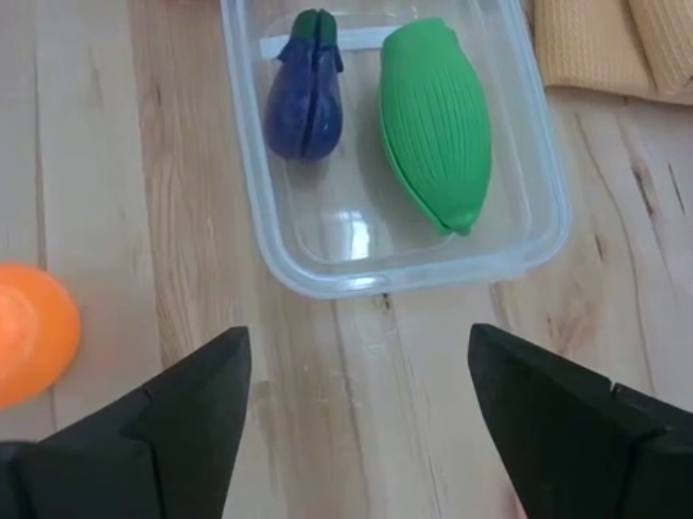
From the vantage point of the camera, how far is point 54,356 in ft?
0.526

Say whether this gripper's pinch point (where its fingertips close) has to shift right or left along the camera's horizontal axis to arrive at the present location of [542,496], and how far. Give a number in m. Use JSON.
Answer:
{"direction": "right", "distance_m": 0.029}

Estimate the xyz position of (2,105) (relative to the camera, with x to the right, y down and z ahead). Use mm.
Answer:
(-156, -70, 202)

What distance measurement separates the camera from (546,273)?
0.785 ft

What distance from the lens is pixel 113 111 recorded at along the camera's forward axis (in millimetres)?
212

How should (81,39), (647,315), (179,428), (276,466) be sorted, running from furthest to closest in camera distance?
(647,315)
(81,39)
(276,466)
(179,428)

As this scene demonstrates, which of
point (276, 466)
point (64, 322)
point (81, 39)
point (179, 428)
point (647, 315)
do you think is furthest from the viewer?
point (647, 315)

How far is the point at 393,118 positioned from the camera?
203mm

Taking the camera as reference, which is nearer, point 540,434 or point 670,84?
point 540,434

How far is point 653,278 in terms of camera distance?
251mm

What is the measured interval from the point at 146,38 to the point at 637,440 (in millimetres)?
248

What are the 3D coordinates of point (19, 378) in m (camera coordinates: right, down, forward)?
(-0.111, 0.040, 0.150)

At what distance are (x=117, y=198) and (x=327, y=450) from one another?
0.474ft

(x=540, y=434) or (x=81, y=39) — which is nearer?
(x=540, y=434)

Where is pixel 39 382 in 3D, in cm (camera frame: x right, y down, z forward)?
(-10.9, 4.4, 15.8)

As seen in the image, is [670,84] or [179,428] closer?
[179,428]

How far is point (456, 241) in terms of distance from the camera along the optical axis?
232 mm

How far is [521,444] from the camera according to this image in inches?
3.36

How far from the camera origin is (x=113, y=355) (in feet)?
0.624

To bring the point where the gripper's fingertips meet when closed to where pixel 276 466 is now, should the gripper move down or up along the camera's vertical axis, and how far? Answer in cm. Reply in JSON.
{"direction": "down", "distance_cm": 6.8}

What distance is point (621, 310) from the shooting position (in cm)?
24.3

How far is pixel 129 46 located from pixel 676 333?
307mm

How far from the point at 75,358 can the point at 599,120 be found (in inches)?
11.33

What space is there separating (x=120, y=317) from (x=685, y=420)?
192mm

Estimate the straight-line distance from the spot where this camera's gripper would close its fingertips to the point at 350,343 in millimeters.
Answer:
104

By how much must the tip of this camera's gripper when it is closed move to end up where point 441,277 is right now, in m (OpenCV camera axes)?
(0.030, -0.013, 0.062)

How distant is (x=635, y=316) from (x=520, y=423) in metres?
0.196
